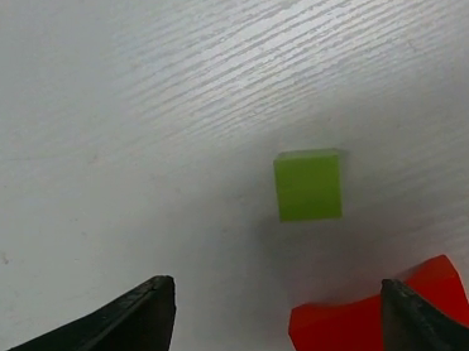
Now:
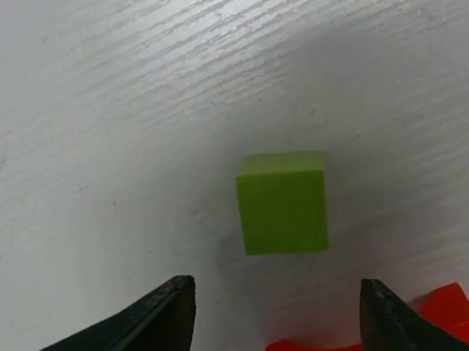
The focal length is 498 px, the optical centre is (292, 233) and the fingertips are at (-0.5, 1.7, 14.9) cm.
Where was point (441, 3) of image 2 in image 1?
[423, 39]
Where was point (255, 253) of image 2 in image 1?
[288, 220]
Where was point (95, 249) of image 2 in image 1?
[161, 226]
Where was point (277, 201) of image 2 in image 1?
[305, 180]
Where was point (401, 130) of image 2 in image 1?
[396, 132]
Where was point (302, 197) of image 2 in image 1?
[322, 180]
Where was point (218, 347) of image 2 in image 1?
[254, 307]
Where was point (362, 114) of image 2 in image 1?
[367, 120]
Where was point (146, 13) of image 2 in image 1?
[209, 47]
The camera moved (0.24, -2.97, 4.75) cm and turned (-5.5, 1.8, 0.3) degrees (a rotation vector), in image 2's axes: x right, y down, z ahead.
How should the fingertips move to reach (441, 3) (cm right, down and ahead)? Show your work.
Same point in image 1: (423, 39)
Lens distortion: small
Without the rotation = (423, 39) rotated by (5.5, -1.8, -0.3) degrees = (411, -17)
Shift in x = 411 - 441 = -30 px
Pixels from centre = 411 - 292 = 119 px
Depth = (focal length × move right - pixels from centre × move ahead) / shift = (498 × 0.24 - 119 × 4.75) / (-30) = (119.52 - 565.25) / (-30) = -445.73 / (-30) = 14.9 cm
Right of the camera = (x - centre x) × depth / focal length = (441 - 292) × 14.9 / 498 = 4.5 cm
Down from the camera = (y - centre y) × depth / focal length = (3 - 233) × 14.9 / 498 = -6.9 cm
From the fingertips = (right, down, depth) - fingertips = (4.5, -6.9, 14.9) - (-0.5, 1.7, 14.9) = (5.0, -8.6, 0.0) cm
Between the fingers? no
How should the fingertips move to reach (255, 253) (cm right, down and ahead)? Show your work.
Same point in image 1: (288, 220)
Lens distortion: small
Without the rotation = (288, 220) rotated by (5.5, -1.8, -0.3) degrees = (272, 172)
Shift in y = 172 - 253 = -81 px
Pixels from centre = 172 - 233 = -61 px
Depth = (focal length × move down - pixels from centre × move ahead) / shift = (498 × (-2.97) - (-61) × 4.75) / (-81) = (-1479.06 - (-289.75)) / (-81) = -1189.31 / (-81) = 14.7 cm
Right of the camera = (x - centre x) × depth / focal length = (255 - 292) × 14.7 / 498 = -1.1 cm
Down from the camera = (y - centre y) × depth / focal length = (253 - 233) × 14.7 / 498 = 0.6 cm
From the fingertips = (right, down, depth) - fingertips = (-1.1, 0.6, 14.7) - (-0.5, 1.7, 14.9) = (-0.6, -1.1, -0.2) cm
Between the fingers? maybe
